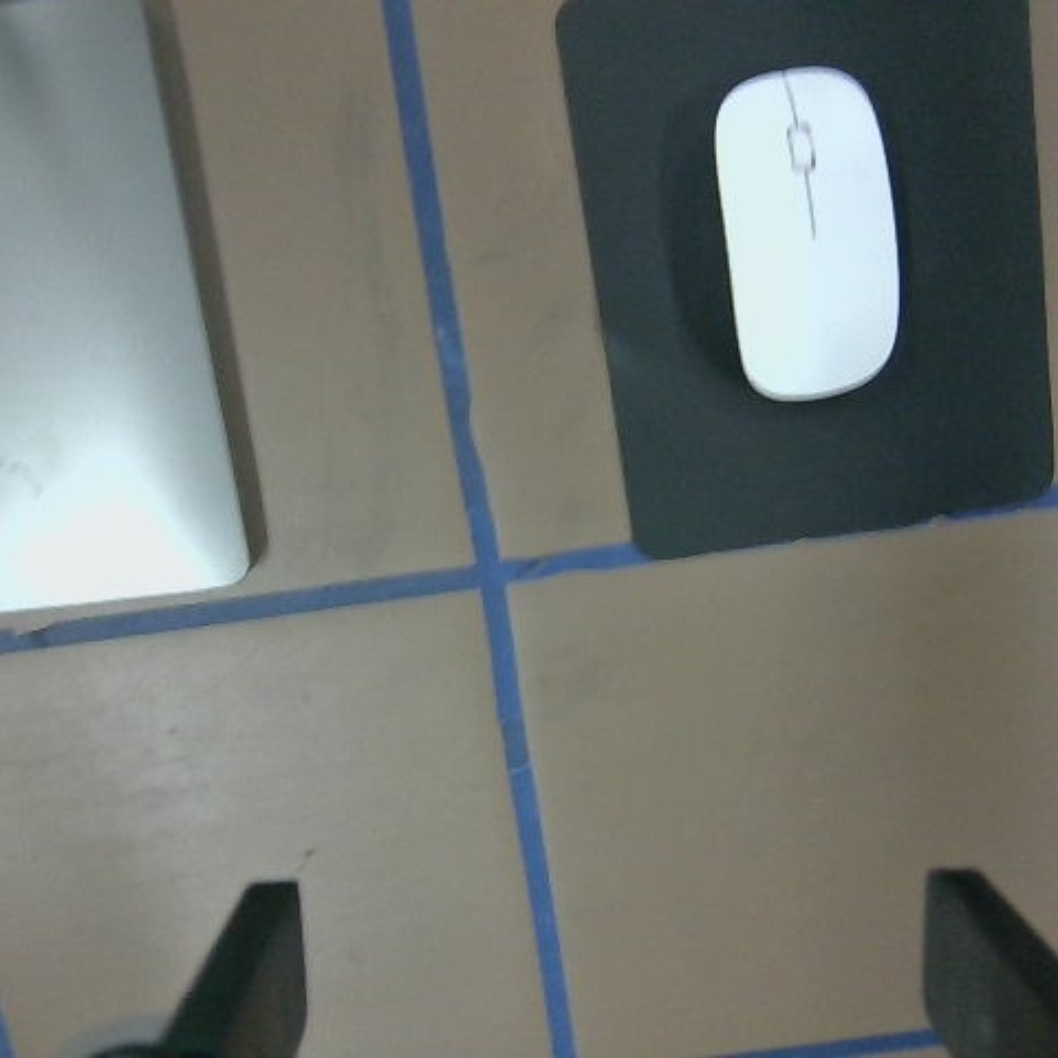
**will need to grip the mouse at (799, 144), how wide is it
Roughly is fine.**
58 millimetres.

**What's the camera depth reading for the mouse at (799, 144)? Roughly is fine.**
345 millimetres.

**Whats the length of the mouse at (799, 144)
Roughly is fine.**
111 millimetres.

